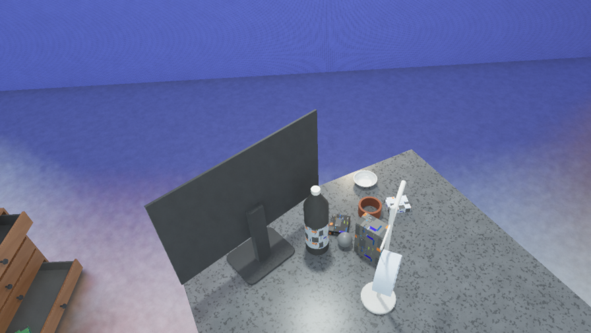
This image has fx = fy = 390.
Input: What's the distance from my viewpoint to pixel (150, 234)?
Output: 2.60 meters from the camera.
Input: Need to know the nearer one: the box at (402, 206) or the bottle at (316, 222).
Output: I'd say the bottle.
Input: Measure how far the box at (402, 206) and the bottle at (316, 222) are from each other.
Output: About 0.44 meters.
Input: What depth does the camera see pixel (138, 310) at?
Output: I'd say 2.21 meters.
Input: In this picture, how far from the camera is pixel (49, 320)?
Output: 2.09 meters.
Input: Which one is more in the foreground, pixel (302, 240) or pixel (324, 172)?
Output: Pixel (302, 240), by the look of it.
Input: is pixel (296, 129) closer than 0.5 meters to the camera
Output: No.
